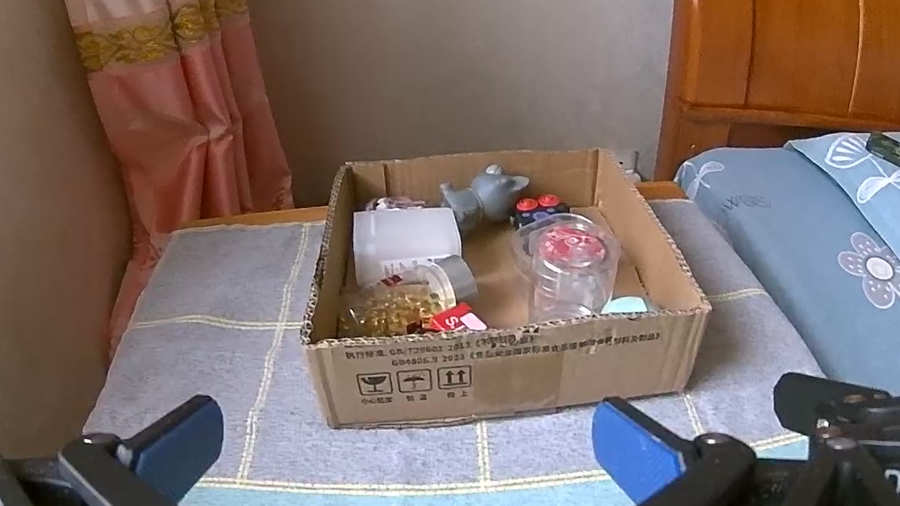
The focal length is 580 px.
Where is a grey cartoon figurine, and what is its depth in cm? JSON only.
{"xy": [494, 189], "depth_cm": 49.7}
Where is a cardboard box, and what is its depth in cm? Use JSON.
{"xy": [512, 368], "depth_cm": 34.0}
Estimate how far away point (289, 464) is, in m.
0.353
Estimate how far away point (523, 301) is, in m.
0.441
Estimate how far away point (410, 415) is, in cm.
36.2
